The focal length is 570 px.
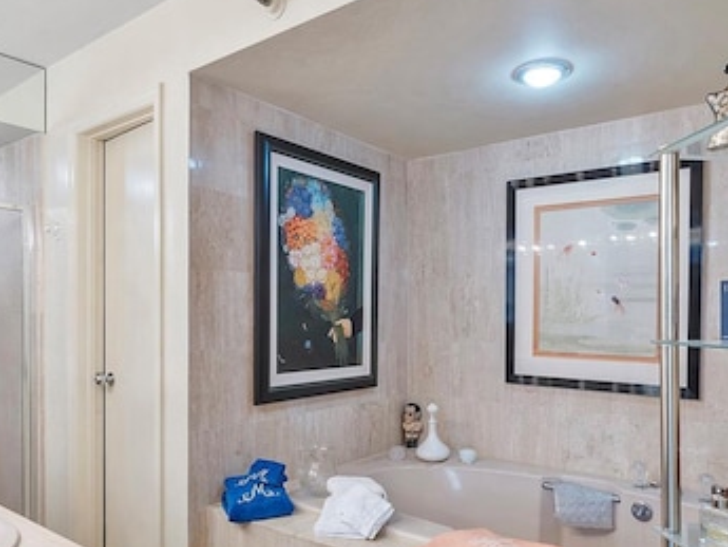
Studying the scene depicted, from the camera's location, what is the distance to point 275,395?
2438mm

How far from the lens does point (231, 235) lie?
235 centimetres

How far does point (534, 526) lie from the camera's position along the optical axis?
2.50 meters

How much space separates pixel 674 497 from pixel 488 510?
1737mm

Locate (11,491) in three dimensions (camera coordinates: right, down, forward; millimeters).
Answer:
(-1628, 1021, 2663)

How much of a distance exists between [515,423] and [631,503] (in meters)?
0.67

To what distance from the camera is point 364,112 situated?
8.45 ft

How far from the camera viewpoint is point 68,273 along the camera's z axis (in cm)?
271

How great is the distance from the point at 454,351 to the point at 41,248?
6.93 feet

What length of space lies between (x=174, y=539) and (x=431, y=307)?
170 cm

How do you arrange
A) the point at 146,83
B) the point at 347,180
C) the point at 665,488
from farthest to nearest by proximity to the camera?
the point at 347,180 > the point at 146,83 > the point at 665,488

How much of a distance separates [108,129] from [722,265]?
2.70 meters

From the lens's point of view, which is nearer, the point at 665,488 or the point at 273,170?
the point at 665,488

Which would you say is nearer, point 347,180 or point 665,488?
point 665,488

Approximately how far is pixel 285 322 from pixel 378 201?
0.90 m

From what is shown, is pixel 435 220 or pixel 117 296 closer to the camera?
pixel 117 296

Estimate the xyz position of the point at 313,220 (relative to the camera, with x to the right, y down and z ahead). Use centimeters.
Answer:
(-22, -23, 267)

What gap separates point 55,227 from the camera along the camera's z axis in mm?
2806

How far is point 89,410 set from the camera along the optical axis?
8.64 feet

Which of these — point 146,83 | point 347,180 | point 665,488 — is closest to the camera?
point 665,488

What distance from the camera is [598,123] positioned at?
261 cm

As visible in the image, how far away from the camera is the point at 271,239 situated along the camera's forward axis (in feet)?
8.15

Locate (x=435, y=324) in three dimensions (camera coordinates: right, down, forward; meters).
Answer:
(0.41, 0.29, 3.12)
